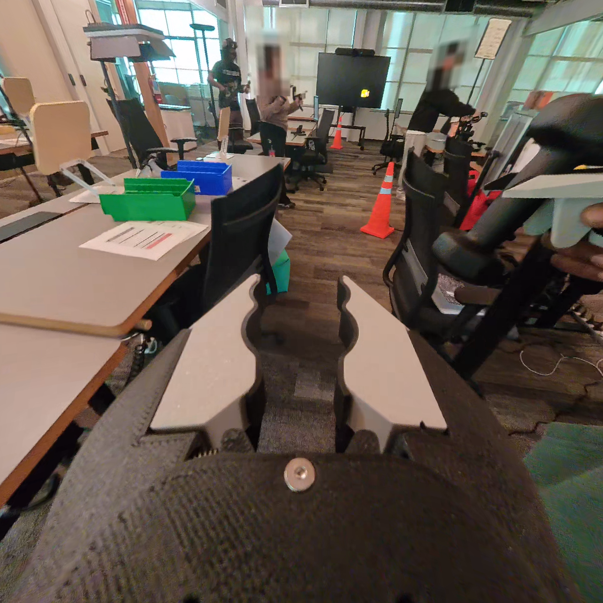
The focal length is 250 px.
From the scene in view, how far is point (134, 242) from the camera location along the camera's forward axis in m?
0.831

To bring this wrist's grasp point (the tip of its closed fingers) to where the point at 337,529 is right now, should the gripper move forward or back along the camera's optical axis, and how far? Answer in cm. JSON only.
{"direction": "back", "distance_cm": 10.9}

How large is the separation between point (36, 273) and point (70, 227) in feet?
0.970

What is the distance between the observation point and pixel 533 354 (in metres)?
1.597

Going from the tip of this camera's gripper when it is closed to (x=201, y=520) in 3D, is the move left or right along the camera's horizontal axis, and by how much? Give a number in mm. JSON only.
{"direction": "left", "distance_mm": 17}

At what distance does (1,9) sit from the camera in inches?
130.70

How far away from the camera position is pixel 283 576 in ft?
0.126

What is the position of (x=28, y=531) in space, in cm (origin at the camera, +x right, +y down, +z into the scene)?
(-93.4, 78.8, 86.6)

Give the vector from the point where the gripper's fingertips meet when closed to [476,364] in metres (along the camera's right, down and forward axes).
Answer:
(0.376, 0.150, 0.391)

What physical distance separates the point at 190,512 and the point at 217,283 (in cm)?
80.8

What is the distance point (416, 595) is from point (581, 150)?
0.295m

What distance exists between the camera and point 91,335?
57.2 centimetres

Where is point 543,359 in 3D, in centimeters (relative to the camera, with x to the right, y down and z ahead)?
(150.3, 35.9, 157.4)

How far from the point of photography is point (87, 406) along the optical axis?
1.176m

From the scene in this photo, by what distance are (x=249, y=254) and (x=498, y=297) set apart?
0.792 meters

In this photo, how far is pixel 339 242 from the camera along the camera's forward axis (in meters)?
2.640

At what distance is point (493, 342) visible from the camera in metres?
0.497

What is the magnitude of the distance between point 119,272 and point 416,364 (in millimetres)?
835

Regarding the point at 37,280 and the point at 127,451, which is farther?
the point at 37,280

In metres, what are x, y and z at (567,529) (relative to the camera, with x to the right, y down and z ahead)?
(0.329, 0.282, 0.312)

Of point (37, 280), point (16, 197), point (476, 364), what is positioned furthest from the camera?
point (16, 197)

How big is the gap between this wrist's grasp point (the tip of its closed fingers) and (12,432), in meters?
0.585

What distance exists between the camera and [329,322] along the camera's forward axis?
67.97 inches

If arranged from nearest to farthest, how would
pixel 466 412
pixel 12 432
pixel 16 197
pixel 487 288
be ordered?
pixel 466 412
pixel 12 432
pixel 487 288
pixel 16 197

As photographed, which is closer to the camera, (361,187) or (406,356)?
(406,356)

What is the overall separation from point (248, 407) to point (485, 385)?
175.0 cm
